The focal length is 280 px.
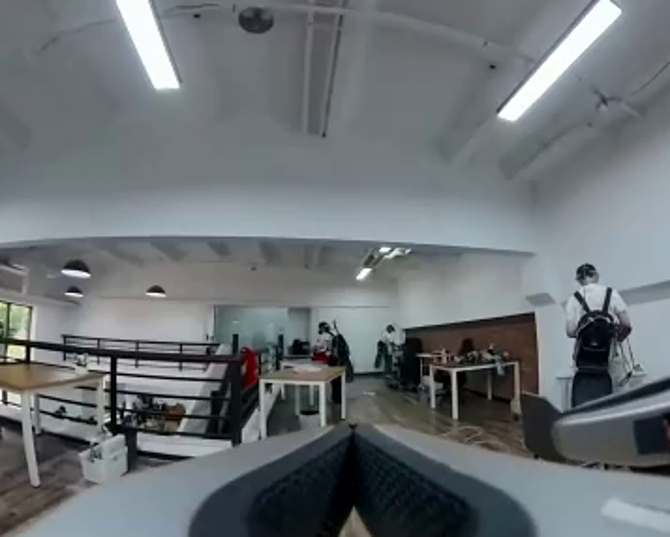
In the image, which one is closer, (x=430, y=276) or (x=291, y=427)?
(x=291, y=427)

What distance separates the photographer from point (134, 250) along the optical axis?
534.2 centimetres

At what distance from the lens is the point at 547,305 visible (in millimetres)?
3166

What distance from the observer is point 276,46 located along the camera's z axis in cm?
225.1

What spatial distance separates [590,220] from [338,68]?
3.169 meters

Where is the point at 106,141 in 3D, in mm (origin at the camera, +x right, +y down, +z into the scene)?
(-2864, -1616, 2912)

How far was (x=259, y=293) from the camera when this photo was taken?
5.672m

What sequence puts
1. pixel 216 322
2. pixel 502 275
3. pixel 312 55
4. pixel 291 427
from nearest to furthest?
pixel 312 55 < pixel 291 427 < pixel 502 275 < pixel 216 322

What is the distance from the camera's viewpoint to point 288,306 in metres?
5.681

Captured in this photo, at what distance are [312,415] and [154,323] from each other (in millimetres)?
4215

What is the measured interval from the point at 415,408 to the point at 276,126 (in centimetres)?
458.5

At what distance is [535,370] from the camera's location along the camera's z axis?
3395 mm

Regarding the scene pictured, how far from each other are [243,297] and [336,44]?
471.3 cm

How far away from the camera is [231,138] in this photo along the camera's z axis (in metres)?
3.108

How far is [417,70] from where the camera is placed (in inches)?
93.97

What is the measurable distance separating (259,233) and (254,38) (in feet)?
6.100

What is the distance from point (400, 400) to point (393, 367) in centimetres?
95.3

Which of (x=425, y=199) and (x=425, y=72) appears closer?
(x=425, y=72)

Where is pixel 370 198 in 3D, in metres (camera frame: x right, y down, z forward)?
(0.393, -0.794, 3.127)

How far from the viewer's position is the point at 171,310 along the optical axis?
5.490m

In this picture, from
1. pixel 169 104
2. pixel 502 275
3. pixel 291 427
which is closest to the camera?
pixel 169 104

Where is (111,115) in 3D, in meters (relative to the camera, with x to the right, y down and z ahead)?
(-2.764, -1.919, 2.827)

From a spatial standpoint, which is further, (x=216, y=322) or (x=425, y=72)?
(x=216, y=322)
